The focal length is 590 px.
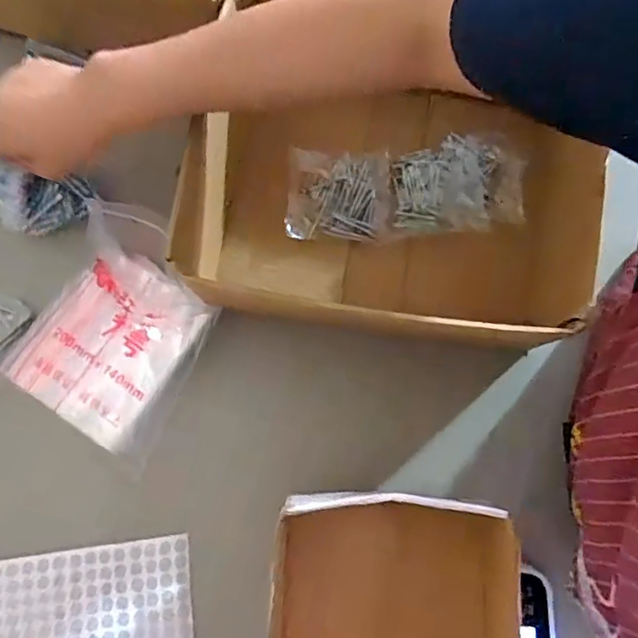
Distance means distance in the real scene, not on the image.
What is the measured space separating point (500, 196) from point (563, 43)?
0.246 meters

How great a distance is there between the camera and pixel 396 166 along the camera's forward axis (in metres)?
0.549

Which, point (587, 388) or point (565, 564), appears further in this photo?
point (565, 564)

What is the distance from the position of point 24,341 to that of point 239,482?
0.725ft

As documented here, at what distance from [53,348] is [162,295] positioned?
0.104 m

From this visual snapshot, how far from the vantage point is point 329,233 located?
53.5 centimetres

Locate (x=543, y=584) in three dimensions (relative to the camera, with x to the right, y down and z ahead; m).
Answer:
(0.179, 0.208, 0.473)

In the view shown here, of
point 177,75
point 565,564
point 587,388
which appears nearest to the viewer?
point 587,388

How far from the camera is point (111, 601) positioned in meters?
0.500

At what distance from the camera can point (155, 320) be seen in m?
0.511

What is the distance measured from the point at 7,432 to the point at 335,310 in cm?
29.6

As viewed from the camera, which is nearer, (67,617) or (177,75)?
(177,75)

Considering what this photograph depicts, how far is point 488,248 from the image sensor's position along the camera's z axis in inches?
20.14

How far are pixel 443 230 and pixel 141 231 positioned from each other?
0.262m

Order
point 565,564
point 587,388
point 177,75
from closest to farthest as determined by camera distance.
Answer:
point 587,388
point 177,75
point 565,564

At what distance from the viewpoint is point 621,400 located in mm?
298

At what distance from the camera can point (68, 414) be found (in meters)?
0.513

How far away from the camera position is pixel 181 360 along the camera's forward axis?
50.9 cm

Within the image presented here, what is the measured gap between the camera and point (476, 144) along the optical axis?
53.2 cm

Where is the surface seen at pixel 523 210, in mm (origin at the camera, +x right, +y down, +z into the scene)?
(181, -97, 506)

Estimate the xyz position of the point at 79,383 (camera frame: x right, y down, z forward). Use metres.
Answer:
(-0.199, 0.052, 0.514)

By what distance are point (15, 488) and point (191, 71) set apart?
365 millimetres

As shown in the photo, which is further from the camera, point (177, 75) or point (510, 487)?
point (510, 487)
